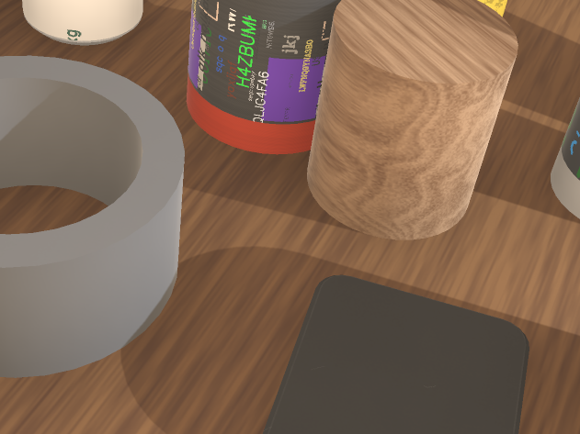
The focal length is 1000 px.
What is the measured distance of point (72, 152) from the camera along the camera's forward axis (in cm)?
35.4

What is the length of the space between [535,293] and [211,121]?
0.458 ft

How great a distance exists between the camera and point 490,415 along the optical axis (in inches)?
11.91

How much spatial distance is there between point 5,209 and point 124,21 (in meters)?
0.118

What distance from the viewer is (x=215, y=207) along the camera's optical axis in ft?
1.208

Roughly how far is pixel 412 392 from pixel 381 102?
0.095 m

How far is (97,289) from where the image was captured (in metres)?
0.288

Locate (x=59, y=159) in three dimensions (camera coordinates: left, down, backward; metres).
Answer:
(0.083, -0.021, -0.357)

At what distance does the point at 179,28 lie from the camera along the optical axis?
17.88 inches

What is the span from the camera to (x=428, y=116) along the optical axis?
12.96 inches

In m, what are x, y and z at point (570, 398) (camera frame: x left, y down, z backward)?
(-0.089, 0.058, -0.322)

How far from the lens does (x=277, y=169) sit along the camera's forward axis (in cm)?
38.9

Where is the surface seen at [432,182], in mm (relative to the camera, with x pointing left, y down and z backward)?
(-50, -12, -350)

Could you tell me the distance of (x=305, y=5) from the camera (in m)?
0.351

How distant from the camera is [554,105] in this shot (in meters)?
0.443
